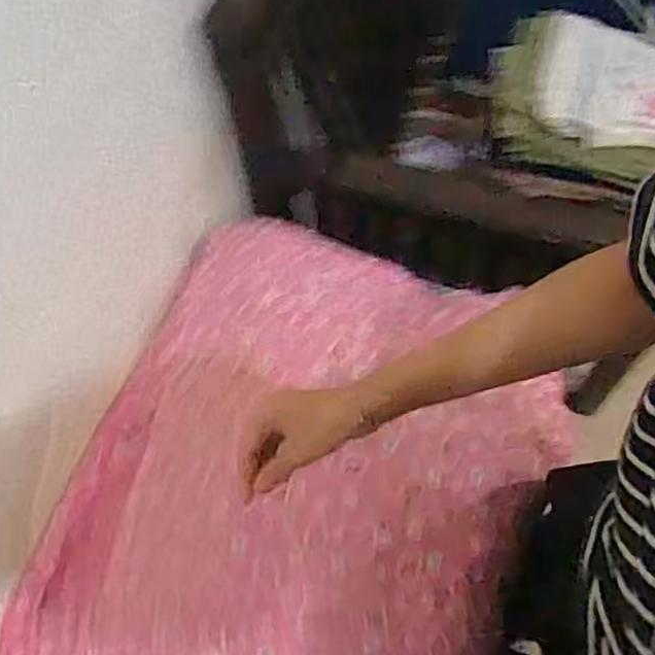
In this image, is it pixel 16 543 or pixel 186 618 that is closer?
pixel 186 618

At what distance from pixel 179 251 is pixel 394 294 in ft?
0.909

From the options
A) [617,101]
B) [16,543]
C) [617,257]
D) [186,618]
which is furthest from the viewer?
[617,101]

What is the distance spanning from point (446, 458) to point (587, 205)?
1.296 ft

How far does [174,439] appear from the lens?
31.96 inches

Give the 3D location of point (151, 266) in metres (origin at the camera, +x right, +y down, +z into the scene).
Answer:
(-0.215, -0.075, 0.930)

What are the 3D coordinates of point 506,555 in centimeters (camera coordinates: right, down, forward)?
(18.6, 23.7, 77.8)

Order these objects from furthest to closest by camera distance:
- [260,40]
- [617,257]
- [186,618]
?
[260,40]
[186,618]
[617,257]

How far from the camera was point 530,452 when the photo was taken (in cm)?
83.6

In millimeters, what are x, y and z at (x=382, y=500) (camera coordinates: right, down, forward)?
(57, 176, 769)

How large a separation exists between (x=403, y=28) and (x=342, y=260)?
56.1 cm

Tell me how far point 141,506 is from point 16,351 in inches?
8.97

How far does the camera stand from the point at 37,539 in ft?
2.693

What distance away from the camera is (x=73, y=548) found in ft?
2.605

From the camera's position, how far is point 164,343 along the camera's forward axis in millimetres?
886

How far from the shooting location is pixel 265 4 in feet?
3.830

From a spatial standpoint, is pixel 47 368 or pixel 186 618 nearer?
pixel 186 618

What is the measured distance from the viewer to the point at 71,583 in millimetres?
783

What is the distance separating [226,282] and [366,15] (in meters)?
0.611

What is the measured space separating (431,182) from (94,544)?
585 millimetres

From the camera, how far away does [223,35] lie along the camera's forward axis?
1.170m

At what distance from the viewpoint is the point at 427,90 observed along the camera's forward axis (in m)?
1.243

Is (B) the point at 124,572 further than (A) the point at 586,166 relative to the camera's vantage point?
No
